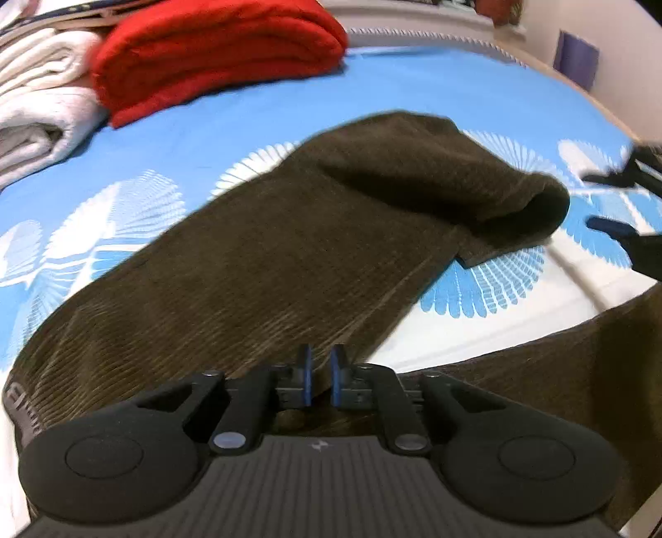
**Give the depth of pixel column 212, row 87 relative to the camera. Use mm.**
It's 563 millimeters away.

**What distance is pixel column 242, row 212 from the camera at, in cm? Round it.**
33 centimeters from the camera.

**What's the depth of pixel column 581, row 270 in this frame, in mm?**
289 millimeters from the camera.

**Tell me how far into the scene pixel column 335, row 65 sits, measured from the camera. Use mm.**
586 millimeters or so.

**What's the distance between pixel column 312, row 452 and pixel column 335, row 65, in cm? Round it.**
Around 75 centimeters.

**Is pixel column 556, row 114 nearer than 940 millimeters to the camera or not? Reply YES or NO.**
YES

